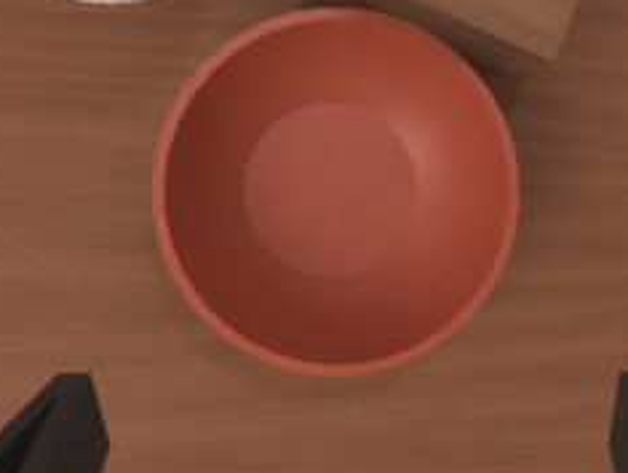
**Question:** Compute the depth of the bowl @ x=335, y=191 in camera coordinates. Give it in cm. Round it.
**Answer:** About 28 cm

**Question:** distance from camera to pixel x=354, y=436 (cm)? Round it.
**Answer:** About 29 cm

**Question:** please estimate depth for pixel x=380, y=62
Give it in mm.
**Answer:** About 261 mm

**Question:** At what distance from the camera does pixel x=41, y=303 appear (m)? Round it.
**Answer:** About 0.27 m

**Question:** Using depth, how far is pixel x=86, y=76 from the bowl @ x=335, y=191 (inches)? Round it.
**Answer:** About 3 in

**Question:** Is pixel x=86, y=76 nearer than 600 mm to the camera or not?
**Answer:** Yes

